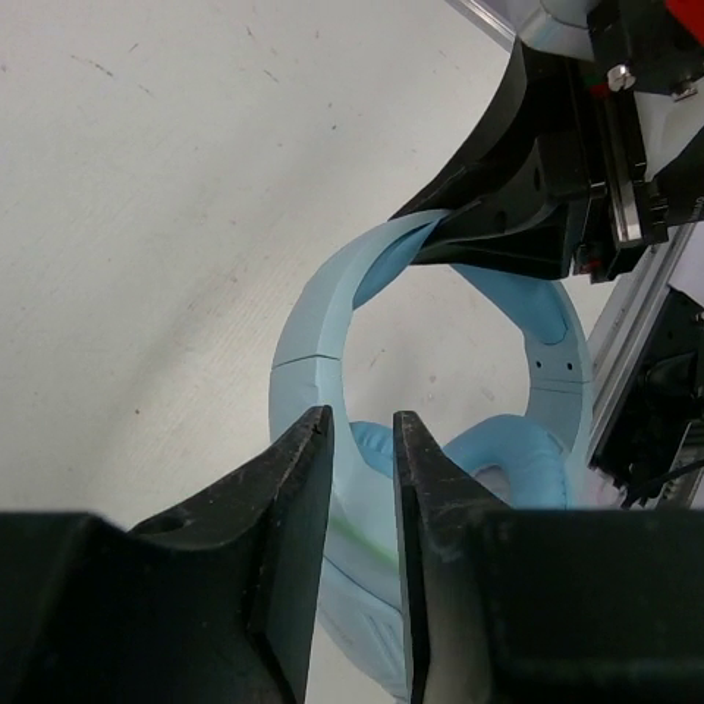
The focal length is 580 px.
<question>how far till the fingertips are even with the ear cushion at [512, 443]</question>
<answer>2.8in.</answer>
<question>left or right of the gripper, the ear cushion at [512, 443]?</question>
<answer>Right.</answer>
